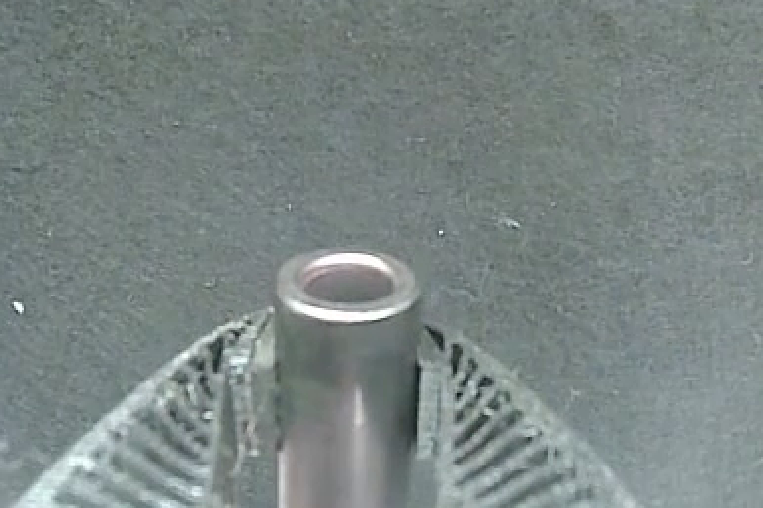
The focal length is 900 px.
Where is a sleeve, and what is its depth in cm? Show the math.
Position in the image: (340, 404)
Endpoints: (277, 400), (418, 400)
Size in the image = 418 - 277 = 141 px
True size ≈ 1.9 cm
Distance = focal length × true size / size in the image = 900 × 1.9 / 141 = 12.1 cm
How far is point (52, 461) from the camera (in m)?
0.28
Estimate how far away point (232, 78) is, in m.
0.26
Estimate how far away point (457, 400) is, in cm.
11.3
